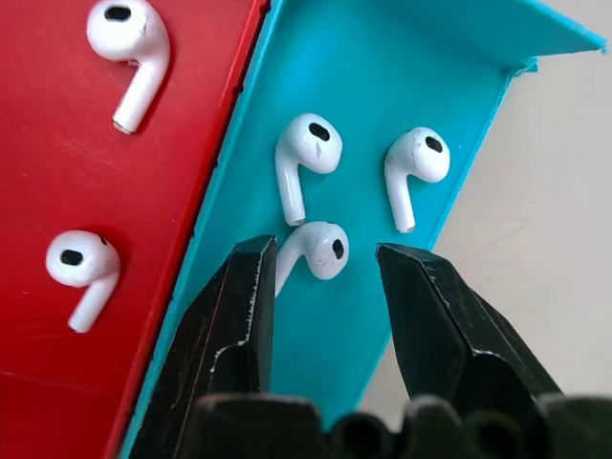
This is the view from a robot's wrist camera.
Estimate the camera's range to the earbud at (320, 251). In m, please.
0.109m
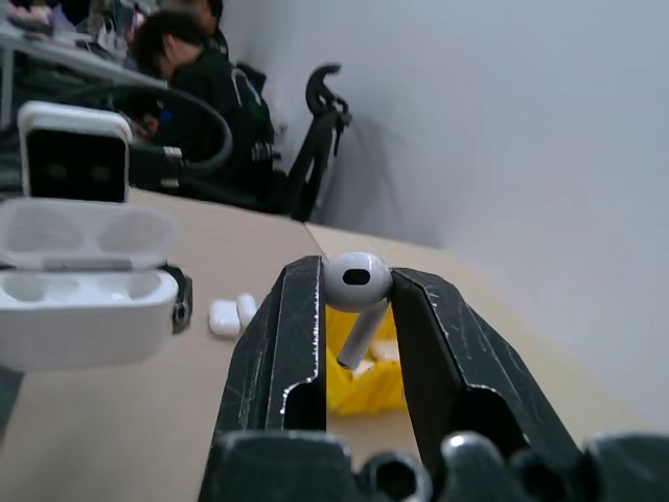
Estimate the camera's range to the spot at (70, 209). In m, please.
0.117m
